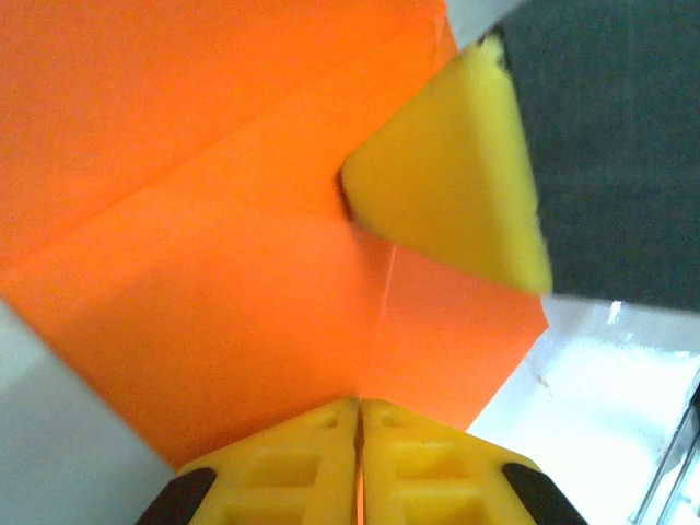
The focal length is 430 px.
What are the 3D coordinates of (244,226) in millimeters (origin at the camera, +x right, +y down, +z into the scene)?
(-19, -6, 75)

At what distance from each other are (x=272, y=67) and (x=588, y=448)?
176 mm

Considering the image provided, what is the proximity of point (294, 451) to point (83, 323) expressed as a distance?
1.50 inches

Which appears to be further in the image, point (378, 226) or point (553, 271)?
point (378, 226)

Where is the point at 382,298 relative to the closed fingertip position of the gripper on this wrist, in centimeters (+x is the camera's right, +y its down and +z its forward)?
(0.5, -2.7, 0.1)

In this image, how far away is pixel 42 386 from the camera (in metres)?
0.061

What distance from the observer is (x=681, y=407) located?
22.3 cm

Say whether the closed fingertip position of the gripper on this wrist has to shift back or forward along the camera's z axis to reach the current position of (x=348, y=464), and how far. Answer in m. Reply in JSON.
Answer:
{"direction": "back", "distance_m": 0.028}

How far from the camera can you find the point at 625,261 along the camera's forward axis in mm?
55

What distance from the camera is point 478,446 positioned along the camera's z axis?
6.9 cm

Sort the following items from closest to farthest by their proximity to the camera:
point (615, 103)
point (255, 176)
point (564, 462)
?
point (615, 103), point (255, 176), point (564, 462)

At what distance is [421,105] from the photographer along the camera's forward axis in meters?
0.060

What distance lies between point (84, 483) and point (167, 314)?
29 millimetres

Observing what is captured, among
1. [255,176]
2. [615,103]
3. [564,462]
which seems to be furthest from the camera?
[564,462]

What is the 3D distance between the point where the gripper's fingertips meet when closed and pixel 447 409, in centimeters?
3.1

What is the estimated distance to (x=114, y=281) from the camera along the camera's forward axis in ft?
0.211

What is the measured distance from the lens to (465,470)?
64 mm

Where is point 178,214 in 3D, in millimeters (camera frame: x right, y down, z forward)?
(-27, -7, 68)

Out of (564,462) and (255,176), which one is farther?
(564,462)

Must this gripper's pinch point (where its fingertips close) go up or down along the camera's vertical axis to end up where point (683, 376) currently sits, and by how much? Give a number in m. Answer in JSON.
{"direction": "down", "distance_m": 0.024}

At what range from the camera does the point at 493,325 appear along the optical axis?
0.120 meters

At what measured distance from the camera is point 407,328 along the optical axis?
0.100 metres

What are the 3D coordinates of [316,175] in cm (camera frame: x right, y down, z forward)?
(-0.6, -1.6, 8.2)

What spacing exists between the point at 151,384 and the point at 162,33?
0.055m

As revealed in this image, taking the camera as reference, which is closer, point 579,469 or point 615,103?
point 615,103

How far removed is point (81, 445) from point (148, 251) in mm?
31

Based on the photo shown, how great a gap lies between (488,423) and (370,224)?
0.079 meters
